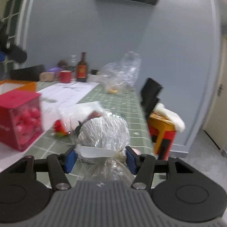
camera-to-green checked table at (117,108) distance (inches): 24
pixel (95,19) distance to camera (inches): 38
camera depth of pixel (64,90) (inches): 30
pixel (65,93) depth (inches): 28
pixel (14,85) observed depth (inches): 17
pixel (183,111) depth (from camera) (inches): 50
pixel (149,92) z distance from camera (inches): 31
